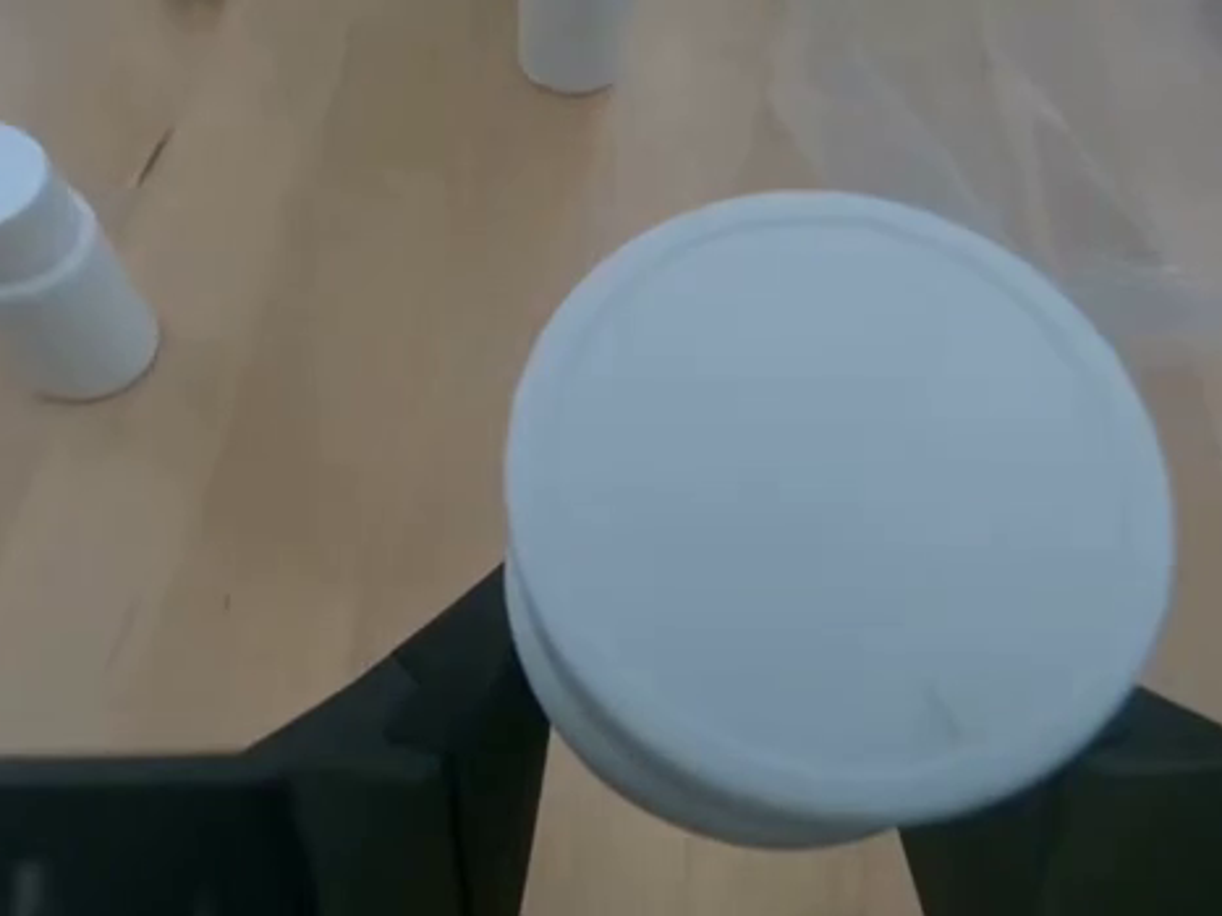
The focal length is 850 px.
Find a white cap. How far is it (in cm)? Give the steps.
Position in the image: (841, 553)
Edges: (511, 519), (1170, 519)
Apparent size = 1170 - 511 = 659 px
Physical size: about 4.8 cm
Distance = focal length * physical size / apparent size = 850 * 4.8 / 659 = 6.2 cm
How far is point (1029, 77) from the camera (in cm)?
36.7
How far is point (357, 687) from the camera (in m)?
0.070
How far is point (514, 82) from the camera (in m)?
0.322
